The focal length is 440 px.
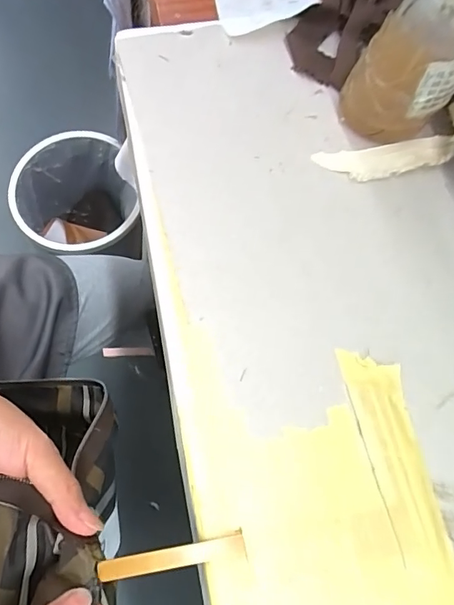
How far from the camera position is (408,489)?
28.2 centimetres

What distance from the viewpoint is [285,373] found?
29.4 cm

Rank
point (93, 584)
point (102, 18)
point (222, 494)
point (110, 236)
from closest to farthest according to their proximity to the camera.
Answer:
point (93, 584), point (222, 494), point (110, 236), point (102, 18)

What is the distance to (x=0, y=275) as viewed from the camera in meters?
0.469

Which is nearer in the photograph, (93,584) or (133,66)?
(93,584)

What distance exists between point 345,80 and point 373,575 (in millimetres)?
335

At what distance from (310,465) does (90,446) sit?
5.84 inches

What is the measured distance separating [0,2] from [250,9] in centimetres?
127.2

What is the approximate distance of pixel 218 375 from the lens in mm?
283

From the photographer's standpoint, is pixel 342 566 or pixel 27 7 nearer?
pixel 342 566

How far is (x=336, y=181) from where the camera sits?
349mm

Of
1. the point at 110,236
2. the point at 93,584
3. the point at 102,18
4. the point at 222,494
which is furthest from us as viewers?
the point at 102,18

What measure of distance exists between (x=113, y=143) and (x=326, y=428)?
2.422 ft

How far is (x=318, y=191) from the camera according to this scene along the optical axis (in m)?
0.346

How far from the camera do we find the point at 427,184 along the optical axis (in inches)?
14.10

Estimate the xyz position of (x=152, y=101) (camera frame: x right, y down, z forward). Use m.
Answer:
(-0.063, -0.165, 0.350)

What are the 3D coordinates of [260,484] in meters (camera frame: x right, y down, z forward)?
(0.015, 0.103, 0.268)

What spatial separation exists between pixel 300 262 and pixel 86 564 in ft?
0.754

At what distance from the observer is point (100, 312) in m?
0.530

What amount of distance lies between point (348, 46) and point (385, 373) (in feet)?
0.867

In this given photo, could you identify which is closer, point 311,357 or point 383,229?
point 311,357

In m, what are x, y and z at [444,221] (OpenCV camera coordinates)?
(0.149, -0.061, 0.354)

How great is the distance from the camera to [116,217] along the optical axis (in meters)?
0.961
